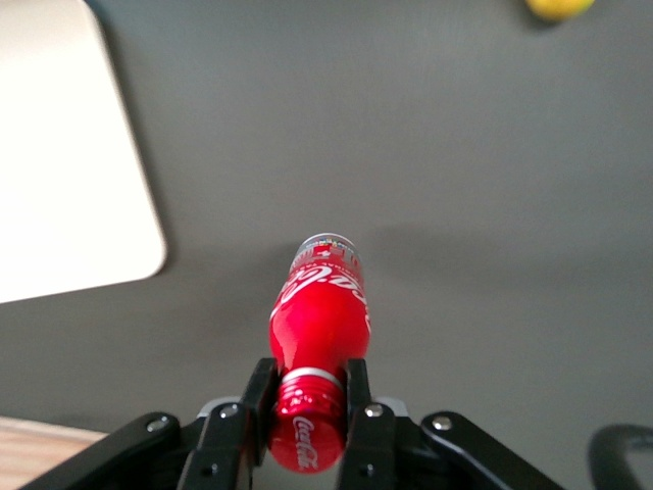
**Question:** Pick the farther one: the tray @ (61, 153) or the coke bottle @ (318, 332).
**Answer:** the tray

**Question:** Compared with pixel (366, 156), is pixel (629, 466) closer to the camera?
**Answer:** no

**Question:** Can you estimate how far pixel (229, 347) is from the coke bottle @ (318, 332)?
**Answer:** 29.2 cm

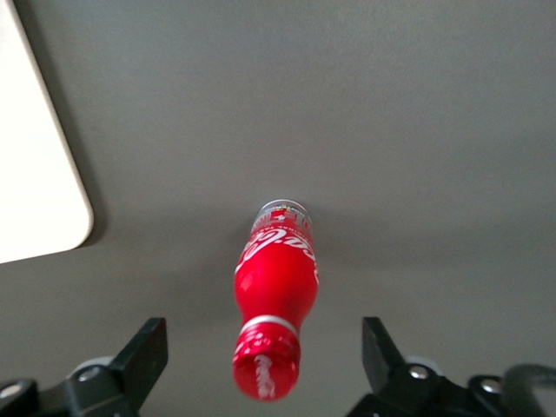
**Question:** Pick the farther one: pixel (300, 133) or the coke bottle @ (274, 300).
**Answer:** pixel (300, 133)

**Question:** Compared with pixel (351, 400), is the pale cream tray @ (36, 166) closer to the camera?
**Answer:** yes

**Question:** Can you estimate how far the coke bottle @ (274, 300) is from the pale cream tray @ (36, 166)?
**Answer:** 26.1 cm

